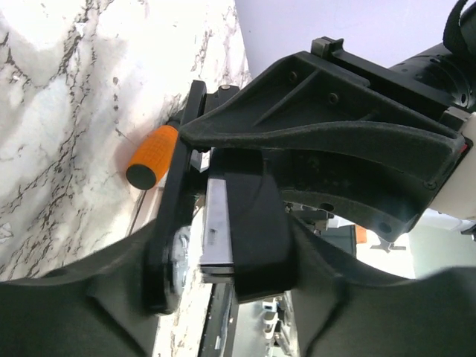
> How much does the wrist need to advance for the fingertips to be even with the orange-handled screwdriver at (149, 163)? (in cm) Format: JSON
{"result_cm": 6}
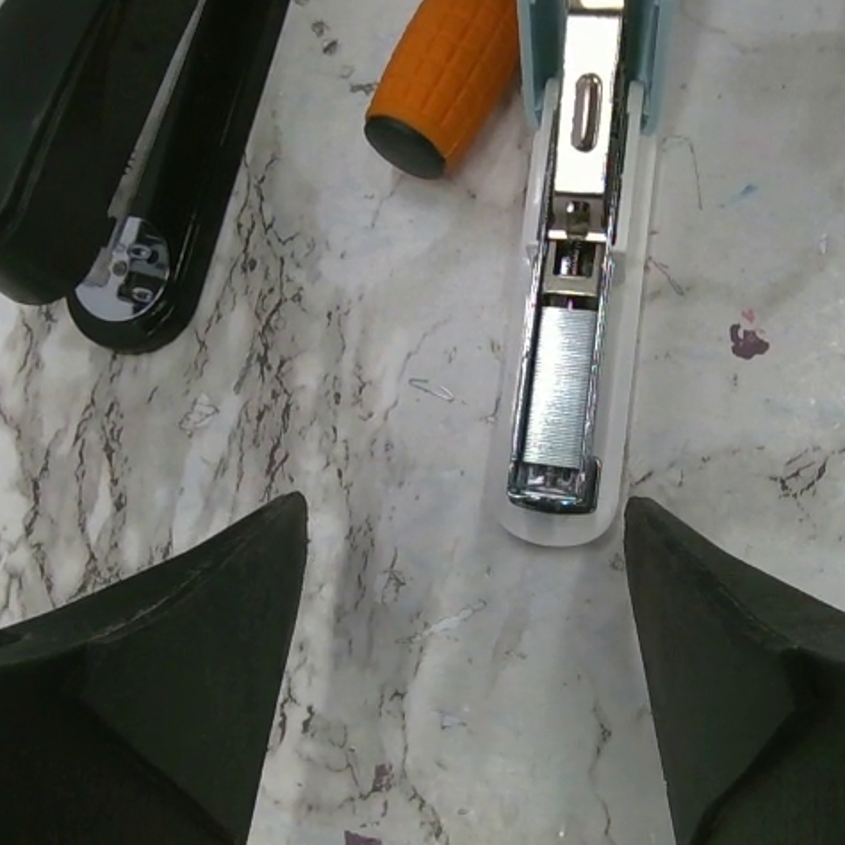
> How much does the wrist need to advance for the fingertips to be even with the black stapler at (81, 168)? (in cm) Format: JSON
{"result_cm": 6}
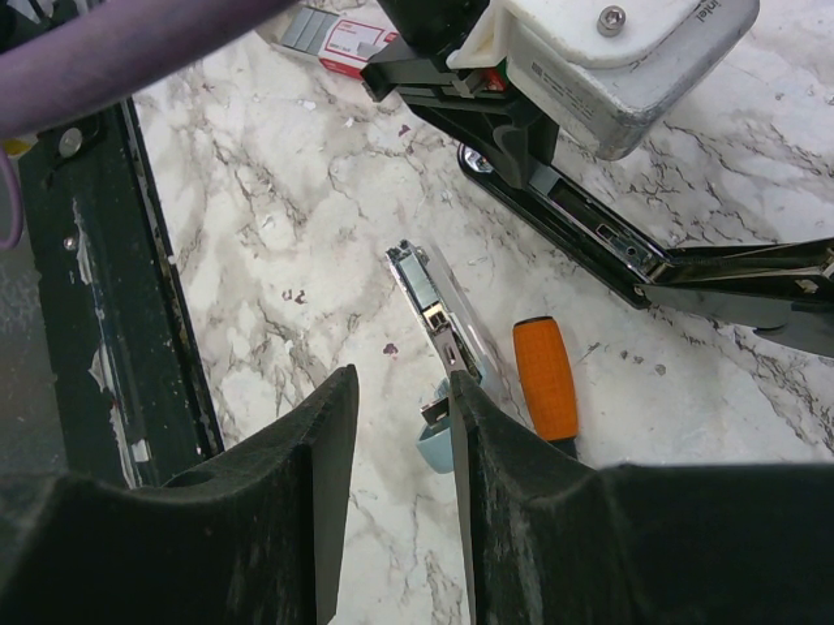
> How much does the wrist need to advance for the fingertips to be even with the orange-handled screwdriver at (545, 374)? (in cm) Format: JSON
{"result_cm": 6}
